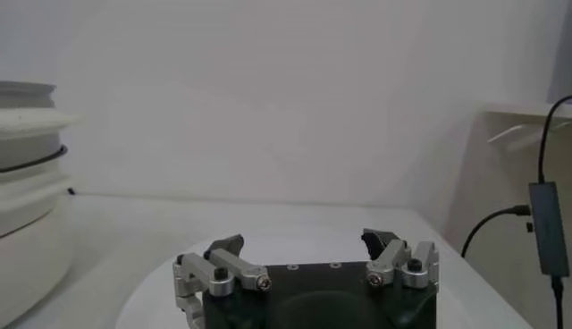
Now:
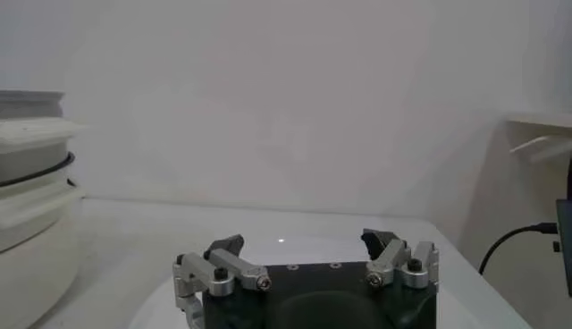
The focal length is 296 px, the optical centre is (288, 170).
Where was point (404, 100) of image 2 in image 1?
[388, 92]
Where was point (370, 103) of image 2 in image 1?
[356, 95]
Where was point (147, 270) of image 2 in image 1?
[141, 258]
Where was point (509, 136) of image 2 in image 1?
[488, 126]
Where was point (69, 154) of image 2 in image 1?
[62, 146]
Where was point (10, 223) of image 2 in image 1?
[9, 208]
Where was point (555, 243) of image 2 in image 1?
[528, 224]
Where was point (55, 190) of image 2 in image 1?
[51, 179]
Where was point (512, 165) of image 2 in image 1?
[490, 154]
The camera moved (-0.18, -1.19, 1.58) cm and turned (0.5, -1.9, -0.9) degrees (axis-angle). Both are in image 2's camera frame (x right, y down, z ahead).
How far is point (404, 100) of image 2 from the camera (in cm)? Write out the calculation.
Same point in image 1: (388, 92)
Lens distortion: small
Without the rotation = (388, 92) rotated by (-0.5, 1.9, 0.9) degrees = (400, 96)
Disparity in x = 400 - 404 = -4 px, too small to triangulate
Depth ≈ 54.2 cm
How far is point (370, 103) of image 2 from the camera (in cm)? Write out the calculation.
Same point in image 1: (356, 95)
Lens distortion: small
Without the rotation = (356, 95) rotated by (-0.5, 1.9, 0.9) degrees = (367, 98)
Disparity in y = 98 - 103 = -5 px, too small to triangulate
Depth ≈ 54.7 cm
